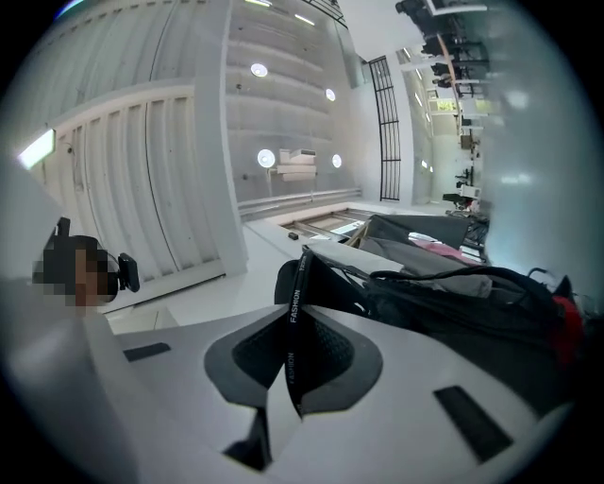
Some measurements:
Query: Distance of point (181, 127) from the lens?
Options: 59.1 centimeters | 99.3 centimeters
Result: 99.3 centimeters
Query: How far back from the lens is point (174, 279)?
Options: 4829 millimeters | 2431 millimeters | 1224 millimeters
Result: 1224 millimeters
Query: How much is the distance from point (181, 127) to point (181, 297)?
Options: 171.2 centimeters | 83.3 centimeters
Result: 171.2 centimeters
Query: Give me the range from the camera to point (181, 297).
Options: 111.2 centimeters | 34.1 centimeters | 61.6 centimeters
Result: 111.2 centimeters
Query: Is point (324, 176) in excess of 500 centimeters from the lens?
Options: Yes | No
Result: Yes
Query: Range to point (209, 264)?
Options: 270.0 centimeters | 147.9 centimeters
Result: 147.9 centimeters
